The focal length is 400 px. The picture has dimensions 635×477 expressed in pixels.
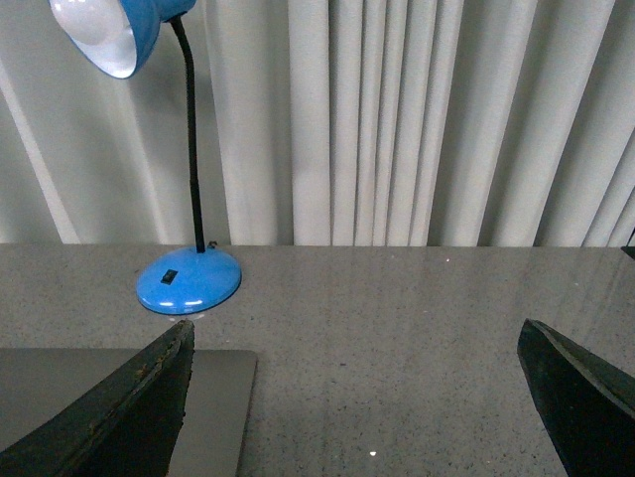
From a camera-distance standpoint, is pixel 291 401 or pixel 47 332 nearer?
pixel 291 401

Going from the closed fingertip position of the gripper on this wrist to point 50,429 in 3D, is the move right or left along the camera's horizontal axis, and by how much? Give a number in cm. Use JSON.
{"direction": "left", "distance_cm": 5.1}

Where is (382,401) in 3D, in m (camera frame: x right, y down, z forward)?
(0.062, 0.154, 0.381)

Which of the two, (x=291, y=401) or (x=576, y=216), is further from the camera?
(x=576, y=216)

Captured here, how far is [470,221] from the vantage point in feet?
2.030

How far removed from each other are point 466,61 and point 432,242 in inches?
11.15

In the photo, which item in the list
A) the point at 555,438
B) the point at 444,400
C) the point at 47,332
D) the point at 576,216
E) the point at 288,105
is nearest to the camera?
the point at 555,438

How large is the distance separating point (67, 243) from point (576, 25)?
784mm

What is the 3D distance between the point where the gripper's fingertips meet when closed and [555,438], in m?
0.052

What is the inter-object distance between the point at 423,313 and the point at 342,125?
0.866 ft

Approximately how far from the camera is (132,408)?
7.1cm

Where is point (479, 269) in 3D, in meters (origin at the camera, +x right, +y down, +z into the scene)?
(0.237, 0.039, 0.577)

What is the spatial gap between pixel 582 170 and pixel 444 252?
0.229 meters

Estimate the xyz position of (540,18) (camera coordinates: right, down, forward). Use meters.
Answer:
(0.277, -0.280, 0.488)

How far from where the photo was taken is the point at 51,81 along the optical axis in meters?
0.520

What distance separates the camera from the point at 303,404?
37.9 cm

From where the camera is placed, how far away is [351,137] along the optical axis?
0.531 meters

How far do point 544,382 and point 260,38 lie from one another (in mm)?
504

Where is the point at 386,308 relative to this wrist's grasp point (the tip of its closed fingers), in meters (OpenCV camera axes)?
(0.079, 0.061, 0.402)

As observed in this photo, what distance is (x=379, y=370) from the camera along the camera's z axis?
415 mm

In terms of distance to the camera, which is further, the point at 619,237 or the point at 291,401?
the point at 619,237

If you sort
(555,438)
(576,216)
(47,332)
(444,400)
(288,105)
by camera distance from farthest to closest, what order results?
(576,216) > (288,105) > (47,332) > (444,400) > (555,438)

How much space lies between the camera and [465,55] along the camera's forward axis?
1.646ft

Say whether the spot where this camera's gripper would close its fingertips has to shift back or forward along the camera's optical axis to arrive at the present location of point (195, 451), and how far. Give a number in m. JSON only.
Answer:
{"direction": "forward", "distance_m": 0.232}

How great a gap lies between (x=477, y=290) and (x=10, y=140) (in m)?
0.694

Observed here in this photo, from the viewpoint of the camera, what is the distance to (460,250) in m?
0.623

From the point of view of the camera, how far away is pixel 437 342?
451 mm
